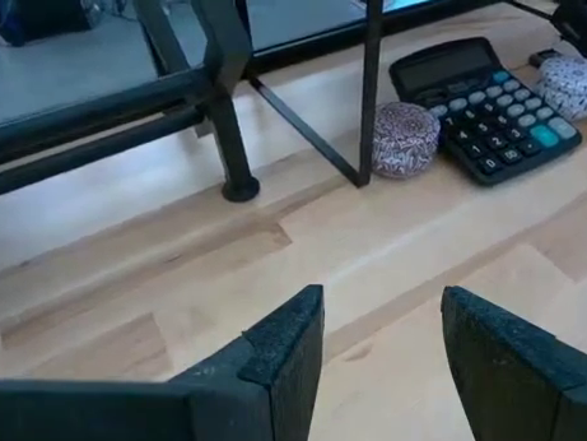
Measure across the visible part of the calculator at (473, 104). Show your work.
Actual span: about 15.0 cm
Edges: (419, 51), (536, 166)
Apparent span = sqrt((536 - 419)^2 + (166 - 51)^2) = 164 px
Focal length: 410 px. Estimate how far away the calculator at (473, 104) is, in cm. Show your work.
Distance = focal length * actual span / apparent span = 410 * 15.0 / 164 = 37.5 cm
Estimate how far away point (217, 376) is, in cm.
6.1
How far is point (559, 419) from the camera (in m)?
0.055
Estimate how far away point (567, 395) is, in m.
0.055
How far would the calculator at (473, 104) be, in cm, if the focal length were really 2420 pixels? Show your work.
Distance = focal length * actual span / apparent span = 2420 * 15.0 / 164 = 221.3 cm
